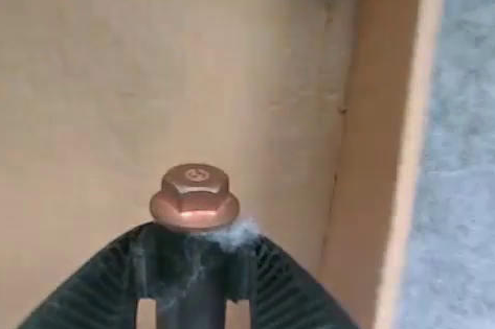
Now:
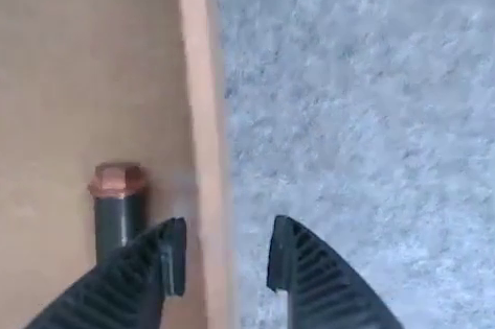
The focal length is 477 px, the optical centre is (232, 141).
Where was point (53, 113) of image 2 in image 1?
[194, 128]
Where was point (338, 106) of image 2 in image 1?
[455, 177]
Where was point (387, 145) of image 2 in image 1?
[492, 222]
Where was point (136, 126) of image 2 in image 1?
[267, 156]
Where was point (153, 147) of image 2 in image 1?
[278, 179]
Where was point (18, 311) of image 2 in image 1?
hidden
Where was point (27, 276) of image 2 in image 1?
hidden
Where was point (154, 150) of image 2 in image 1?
[278, 182]
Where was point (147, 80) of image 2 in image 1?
[287, 117]
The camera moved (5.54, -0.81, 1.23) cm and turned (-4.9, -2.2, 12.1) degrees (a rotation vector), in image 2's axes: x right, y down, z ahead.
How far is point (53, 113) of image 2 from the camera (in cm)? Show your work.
Same point in image 1: (194, 128)
Lens distortion: small
Without the rotation = (194, 128) rotated by (4.9, 2.2, -12.1) degrees = (206, 94)
Disparity in x = 206 − 53 = 153 px
Pixels from centre = 206 − 232 = -26 px
Depth = (focal length × move right − pixels from centre × move ahead) / disparity = (477 × 5.54 − (-26) × 1.23) / 153 = (2642.58 − (-31.98)) / 153 = 2674.56 / 153 = 17.5 cm
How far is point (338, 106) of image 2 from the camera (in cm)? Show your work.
Same point in image 1: (455, 177)
Lens distortion: small
Without the rotation = (455, 177) rotated by (4.9, 2.2, -12.1) degrees = (476, 86)
Disparity in x = 476 − 338 = 138 px
Pixels from centre = 476 − 232 = 244 px
Depth = (focal length × move right − pixels from centre × move ahead) / disparity = (477 × 5.54 − 244 × 1.23) / 138 = (2642.58 − 300.12) / 138 = 2342.46 / 138 = 17.0 cm
